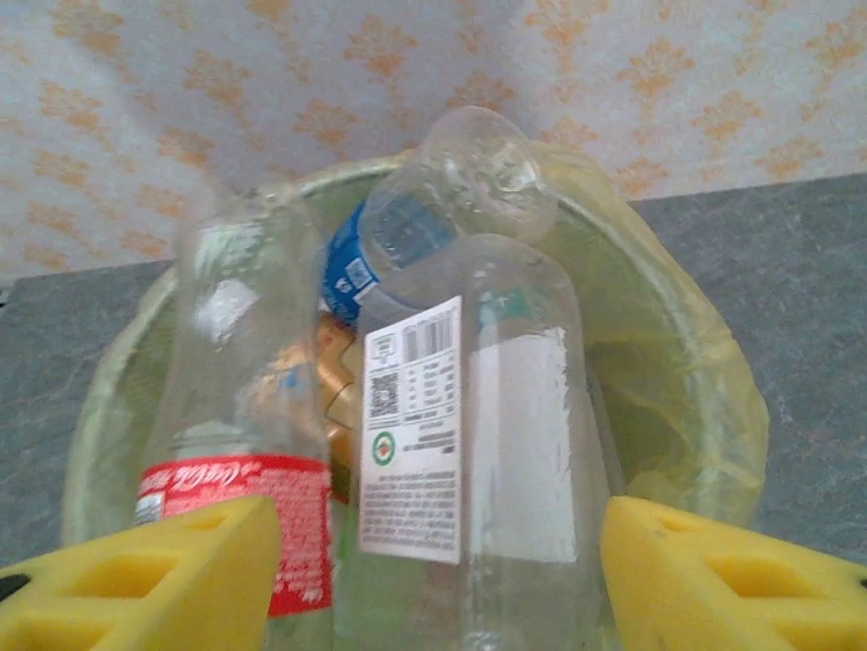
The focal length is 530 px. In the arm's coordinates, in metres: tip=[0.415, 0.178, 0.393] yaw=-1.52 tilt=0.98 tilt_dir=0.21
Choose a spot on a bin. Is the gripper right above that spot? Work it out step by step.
Bin: pixel (684, 368)
Going straight down, the gripper lands at: (546, 593)
Offset right in the picture ≈ 0.068 m
Offset up in the picture ≈ 0.063 m
Picture right, in the arm's axes = (cos(yaw), sin(yaw)) = (cos(-1.52), sin(-1.52)) = (0.051, -0.999)
Picture up, in the arm's axes = (-sin(yaw), cos(yaw)) = (0.999, 0.051)
Move = offset right · picture right + offset up · picture up = 0.068 · (0.051, -0.999) + 0.063 · (0.999, 0.051) = (0.066, -0.065) m
Goal = tip + move = (0.415, 0.178) + (0.066, -0.065) = (0.481, 0.113) m
Length of the move = √(0.066² + (-0.065)²) = 0.093 m
Lined up (within 0.02 m)? 0.093 ≥ 0.02, so no
